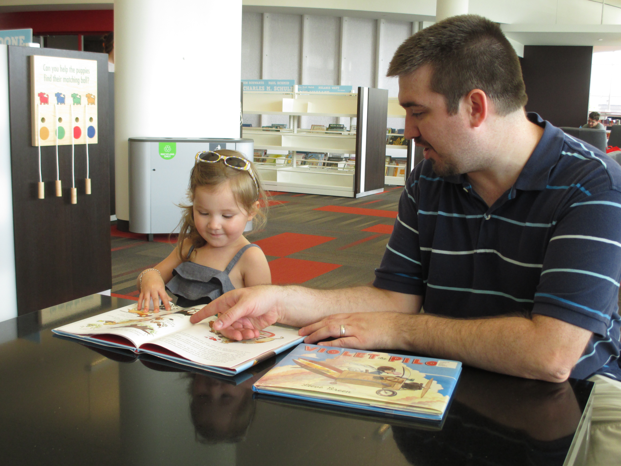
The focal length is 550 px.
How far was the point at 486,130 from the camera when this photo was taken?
110cm

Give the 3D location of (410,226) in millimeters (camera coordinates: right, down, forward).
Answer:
(232, -15, 1278)

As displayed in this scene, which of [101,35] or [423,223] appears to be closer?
[423,223]

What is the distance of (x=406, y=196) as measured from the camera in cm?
131

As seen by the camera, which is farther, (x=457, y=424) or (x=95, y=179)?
(x=95, y=179)

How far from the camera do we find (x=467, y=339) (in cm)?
90

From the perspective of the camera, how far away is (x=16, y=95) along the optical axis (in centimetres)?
212

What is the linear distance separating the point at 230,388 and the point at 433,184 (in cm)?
70

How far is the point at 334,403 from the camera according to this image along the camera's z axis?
2.29ft

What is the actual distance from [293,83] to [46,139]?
672cm

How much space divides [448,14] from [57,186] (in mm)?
8199

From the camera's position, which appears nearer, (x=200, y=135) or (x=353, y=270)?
(x=353, y=270)

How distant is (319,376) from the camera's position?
77 centimetres

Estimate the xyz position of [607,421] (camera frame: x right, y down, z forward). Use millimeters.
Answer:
(461, 292, 855)

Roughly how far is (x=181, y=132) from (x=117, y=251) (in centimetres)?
120

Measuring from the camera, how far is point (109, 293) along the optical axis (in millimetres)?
2730

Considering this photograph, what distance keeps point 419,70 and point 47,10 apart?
12.4m

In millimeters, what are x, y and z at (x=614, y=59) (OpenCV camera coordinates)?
(8006, -4563, 14500)

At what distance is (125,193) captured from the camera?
489 cm

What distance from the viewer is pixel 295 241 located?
4773 mm

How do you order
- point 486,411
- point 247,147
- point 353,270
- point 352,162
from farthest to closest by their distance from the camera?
point 352,162
point 247,147
point 353,270
point 486,411

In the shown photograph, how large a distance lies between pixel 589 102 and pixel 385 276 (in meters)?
14.8

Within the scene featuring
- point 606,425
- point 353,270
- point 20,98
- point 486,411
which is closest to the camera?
point 486,411
